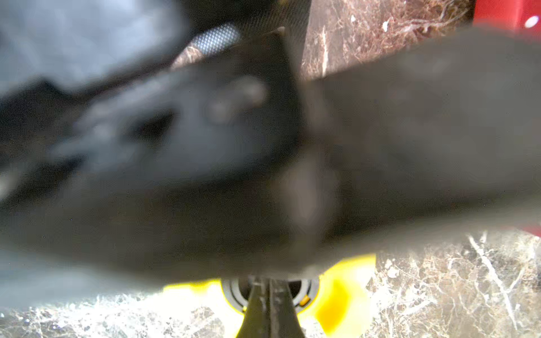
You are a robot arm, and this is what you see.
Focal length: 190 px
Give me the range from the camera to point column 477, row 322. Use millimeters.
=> 276
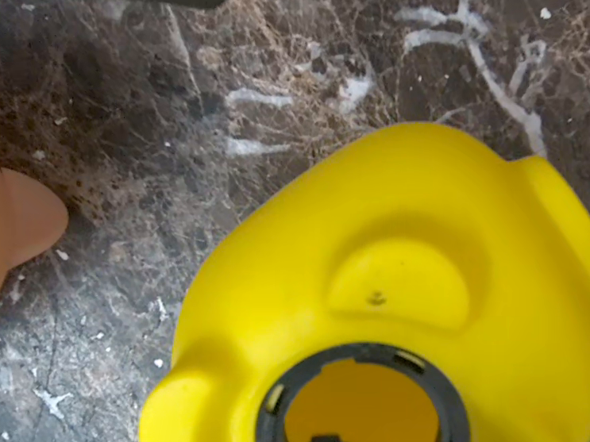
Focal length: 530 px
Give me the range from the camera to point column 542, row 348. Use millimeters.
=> 107
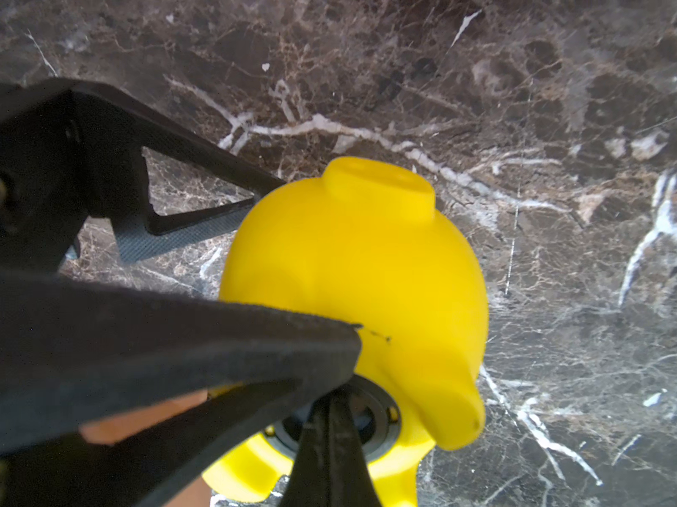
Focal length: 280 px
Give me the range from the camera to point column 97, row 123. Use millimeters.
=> 96
